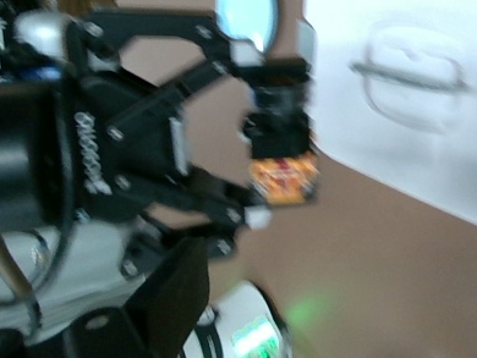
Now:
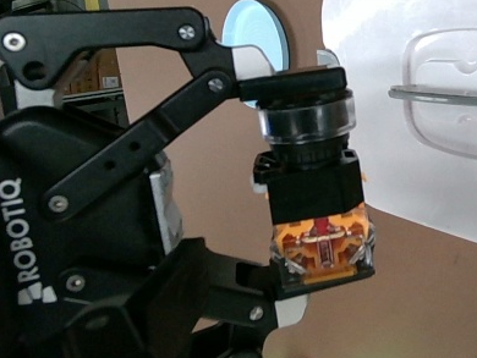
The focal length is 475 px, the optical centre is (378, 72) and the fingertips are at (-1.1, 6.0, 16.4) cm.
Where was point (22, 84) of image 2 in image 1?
[97, 56]
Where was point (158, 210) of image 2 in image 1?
[177, 145]
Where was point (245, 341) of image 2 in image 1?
[225, 232]
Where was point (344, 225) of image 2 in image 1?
[298, 169]
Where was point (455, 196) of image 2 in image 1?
[393, 155]
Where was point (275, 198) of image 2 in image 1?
[255, 147]
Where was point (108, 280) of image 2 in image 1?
[143, 184]
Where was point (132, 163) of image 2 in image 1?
[163, 114]
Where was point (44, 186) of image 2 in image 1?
[107, 122]
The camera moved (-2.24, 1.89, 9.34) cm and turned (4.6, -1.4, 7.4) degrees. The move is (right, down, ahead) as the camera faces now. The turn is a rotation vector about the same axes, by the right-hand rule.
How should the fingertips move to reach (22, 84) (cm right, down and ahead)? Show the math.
Same point in image 1: (97, 56)
Lens distortion: small
Without the rotation = (97, 56) rotated by (-4.6, 1.4, -7.4) degrees = (114, 129)
Disparity in x = 114 - 22 = 92 px
Pixels from centre = 114 - 378 = -264 px
Depth = (focal length · move right - pixels from centre · move ahead) / disparity = (475 · (-2.24) - (-264) · 9.34) / 92 = (-1064 - (-2465.76)) / 92 = 1401.76 / 92 = 15.2 cm
Right of the camera = (x - centre x) · depth / focal length = (22 - 378) · 15.2 / 475 = -11.4 cm
Down from the camera = (y - centre y) · depth / focal length = (84 - 72) · 15.2 / 475 = 0.4 cm
From the fingertips = (right, down, depth) - fingertips = (-11.4, 0.4, 15.2) - (-1.1, 6.0, 16.4) = (-10.3, -5.6, -1.2) cm
Would the fingertips close on that exact spot? no
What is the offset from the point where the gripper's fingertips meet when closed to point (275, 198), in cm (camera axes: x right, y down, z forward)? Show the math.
Same point in image 1: (255, 147)
Lens distortion: small
Without the rotation = (255, 147) rotated by (-4.6, 1.4, -7.4) degrees = (279, 201)
Disparity in x = 279 - 275 = 4 px, too small to triangulate
Estimated depth ≈ 14.7 cm
Right of the camera = (x - centre x) · depth / focal length = (275 - 378) · 14.7 / 475 = -3.2 cm
Down from the camera = (y - centre y) · depth / focal length = (198 - 72) · 14.7 / 475 = 3.9 cm
From the fingertips = (right, down, depth) - fingertips = (-3.2, 3.9, 14.7) - (-1.1, 6.0, 16.4) = (-2.1, -2.1, -1.7) cm
Would the fingertips close on that exact spot? no
